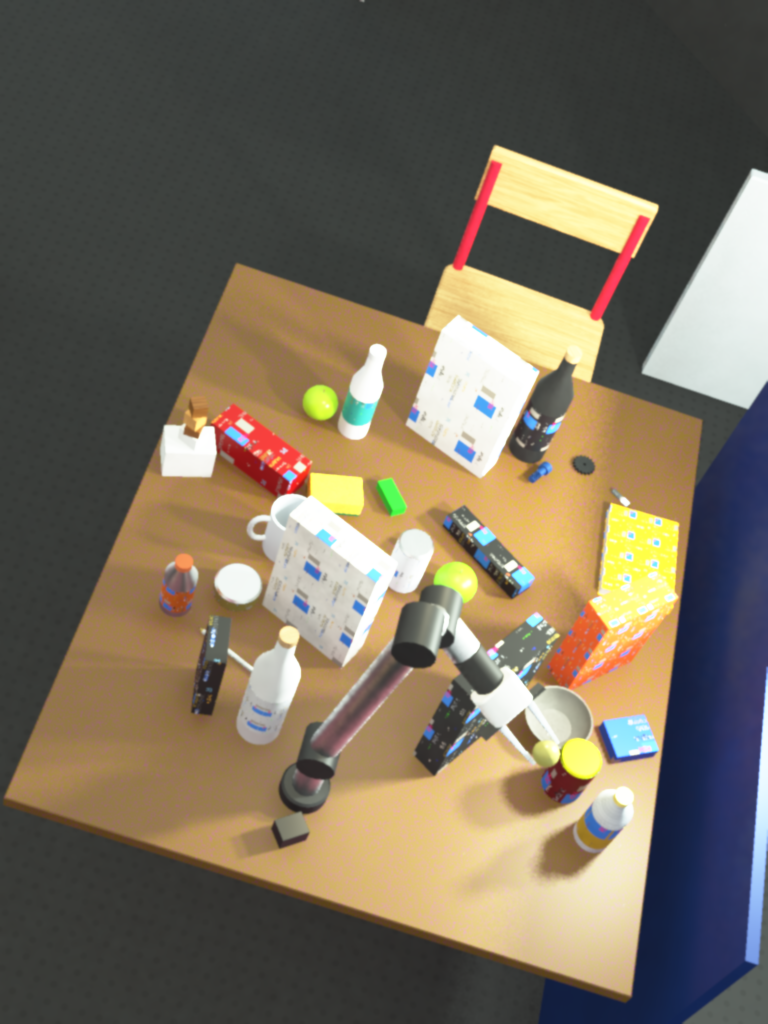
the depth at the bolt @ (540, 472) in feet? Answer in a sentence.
The depth is 9.7 feet.
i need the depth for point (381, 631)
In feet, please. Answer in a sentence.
That's 8.7 feet.
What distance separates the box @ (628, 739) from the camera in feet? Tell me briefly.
Depth: 8.6 feet.
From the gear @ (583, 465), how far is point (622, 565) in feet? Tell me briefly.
Estimated: 0.8 feet.
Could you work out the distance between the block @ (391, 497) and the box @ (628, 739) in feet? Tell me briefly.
About 2.1 feet.
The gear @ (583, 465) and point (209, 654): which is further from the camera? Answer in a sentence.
The gear @ (583, 465) sits farther back.
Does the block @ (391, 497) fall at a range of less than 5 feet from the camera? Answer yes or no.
no
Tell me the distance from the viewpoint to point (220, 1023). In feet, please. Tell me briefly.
9.9 feet.
